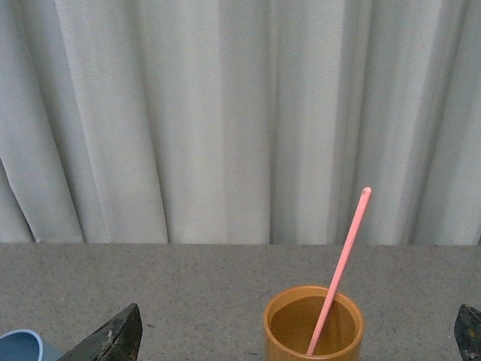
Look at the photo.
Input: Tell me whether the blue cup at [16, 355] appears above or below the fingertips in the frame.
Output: below
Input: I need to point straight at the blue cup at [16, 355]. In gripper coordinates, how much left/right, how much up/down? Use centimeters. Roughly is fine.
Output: 23 to the left; 21 down
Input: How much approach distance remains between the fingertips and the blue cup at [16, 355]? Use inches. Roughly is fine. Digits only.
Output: 7
